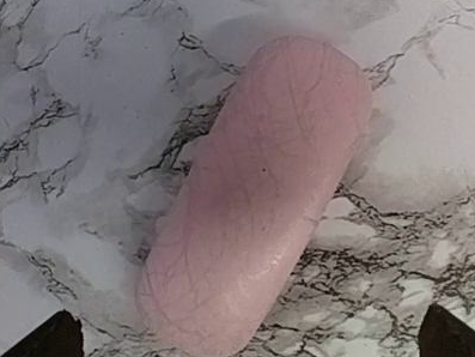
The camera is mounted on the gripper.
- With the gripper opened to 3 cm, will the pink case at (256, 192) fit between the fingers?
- No
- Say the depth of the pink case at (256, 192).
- 16.5 cm
